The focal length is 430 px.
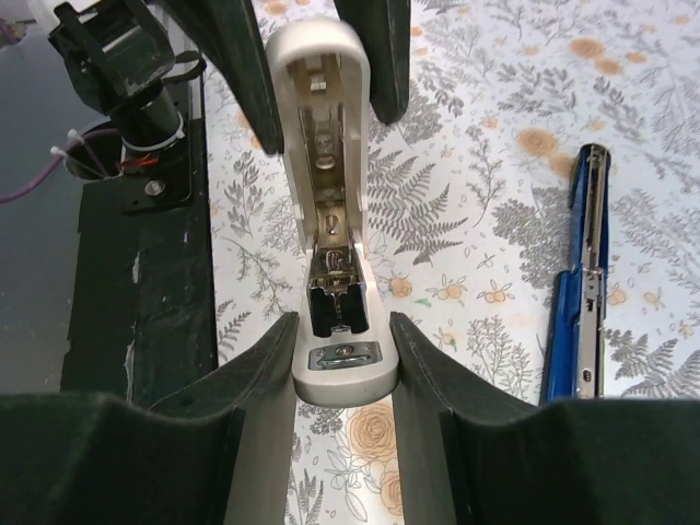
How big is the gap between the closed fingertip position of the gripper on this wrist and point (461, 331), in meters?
0.208

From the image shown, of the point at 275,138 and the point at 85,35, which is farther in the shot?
the point at 85,35

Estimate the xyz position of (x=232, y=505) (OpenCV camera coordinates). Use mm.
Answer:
(-18, 37, 66)

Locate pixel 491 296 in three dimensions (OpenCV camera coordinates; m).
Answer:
(0.115, 0.024, 0.350)

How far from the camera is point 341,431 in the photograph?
0.992ft

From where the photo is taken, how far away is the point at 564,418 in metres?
0.034

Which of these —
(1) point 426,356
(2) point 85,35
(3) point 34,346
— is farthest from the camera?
(3) point 34,346

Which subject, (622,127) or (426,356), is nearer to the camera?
(426,356)

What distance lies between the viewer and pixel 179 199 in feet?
1.362

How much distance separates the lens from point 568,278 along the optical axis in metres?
0.341

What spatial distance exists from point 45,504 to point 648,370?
14.79 inches

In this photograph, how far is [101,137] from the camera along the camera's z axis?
0.480 meters

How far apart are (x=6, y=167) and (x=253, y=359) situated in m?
0.521

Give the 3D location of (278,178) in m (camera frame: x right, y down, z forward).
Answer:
(-0.072, -0.088, 0.427)

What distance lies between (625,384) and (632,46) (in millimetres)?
426

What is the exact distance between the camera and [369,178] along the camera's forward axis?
42.2 centimetres

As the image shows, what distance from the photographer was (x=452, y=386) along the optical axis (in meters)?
0.083

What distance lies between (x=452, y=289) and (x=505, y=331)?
0.175ft

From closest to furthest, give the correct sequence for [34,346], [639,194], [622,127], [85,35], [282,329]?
[282,329] → [85,35] → [34,346] → [639,194] → [622,127]

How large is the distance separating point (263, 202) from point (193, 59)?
235mm

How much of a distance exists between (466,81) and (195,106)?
0.314 m

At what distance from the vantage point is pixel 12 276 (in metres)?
0.387

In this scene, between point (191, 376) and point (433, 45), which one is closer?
point (191, 376)

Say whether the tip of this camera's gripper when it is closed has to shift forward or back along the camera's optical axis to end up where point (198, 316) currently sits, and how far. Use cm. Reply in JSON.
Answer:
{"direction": "forward", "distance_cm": 20.6}

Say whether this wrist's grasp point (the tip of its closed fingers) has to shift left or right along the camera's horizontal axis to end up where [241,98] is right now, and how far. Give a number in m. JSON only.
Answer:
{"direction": "left", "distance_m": 0.026}

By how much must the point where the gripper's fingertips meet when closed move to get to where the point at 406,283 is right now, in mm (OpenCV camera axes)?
(48, -5, 210)

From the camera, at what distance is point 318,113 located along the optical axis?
0.120m
